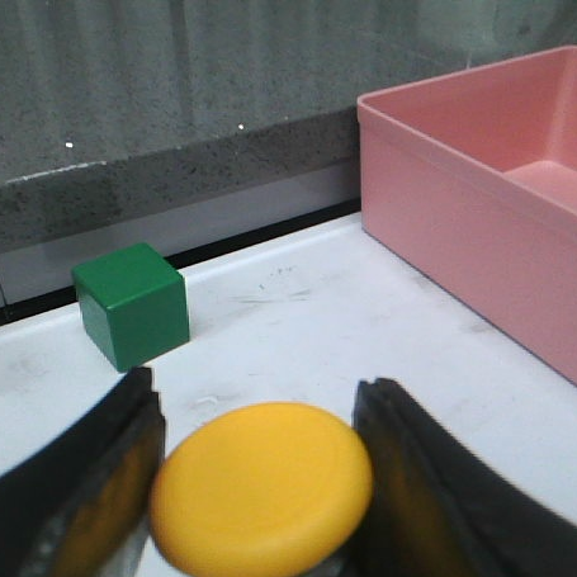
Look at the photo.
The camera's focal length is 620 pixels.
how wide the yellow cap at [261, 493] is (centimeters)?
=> 3.7 centimeters
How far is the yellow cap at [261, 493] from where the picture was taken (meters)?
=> The camera is 0.098 meters from the yellow cap at [261, 493].
